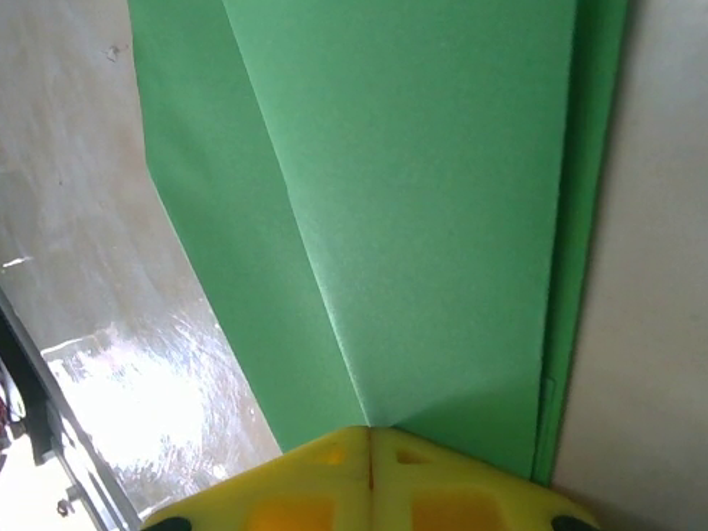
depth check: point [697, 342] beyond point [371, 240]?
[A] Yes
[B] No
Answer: [B]
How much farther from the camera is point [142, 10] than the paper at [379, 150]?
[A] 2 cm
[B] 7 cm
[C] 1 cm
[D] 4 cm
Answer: [D]
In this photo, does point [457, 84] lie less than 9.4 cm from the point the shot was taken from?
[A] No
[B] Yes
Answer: [B]
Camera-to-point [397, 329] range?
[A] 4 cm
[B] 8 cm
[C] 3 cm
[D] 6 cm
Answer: [B]
